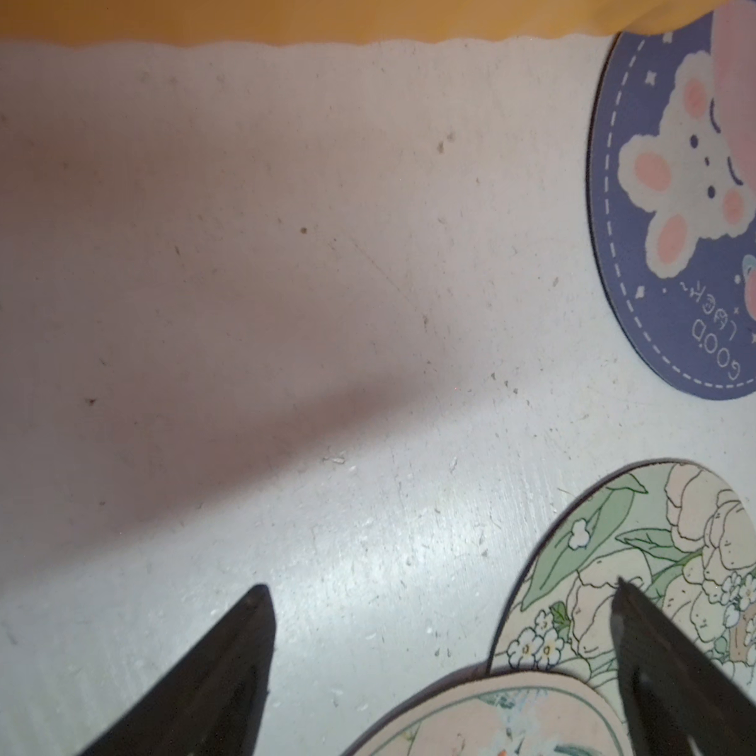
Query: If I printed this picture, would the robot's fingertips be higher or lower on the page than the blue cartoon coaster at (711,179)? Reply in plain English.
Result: The robot's fingertips are lower in the picture.
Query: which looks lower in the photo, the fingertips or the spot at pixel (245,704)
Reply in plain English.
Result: The spot at pixel (245,704) is lower in the photo.
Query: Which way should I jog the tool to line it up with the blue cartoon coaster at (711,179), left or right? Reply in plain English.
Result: In the photo, the blue cartoon coaster at (711,179) is found to the right of the gripper.
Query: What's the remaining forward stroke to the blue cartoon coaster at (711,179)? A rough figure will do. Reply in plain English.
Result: Along where the gripper points, the separation between its tips and the blue cartoon coaster at (711,179) is 6 in.
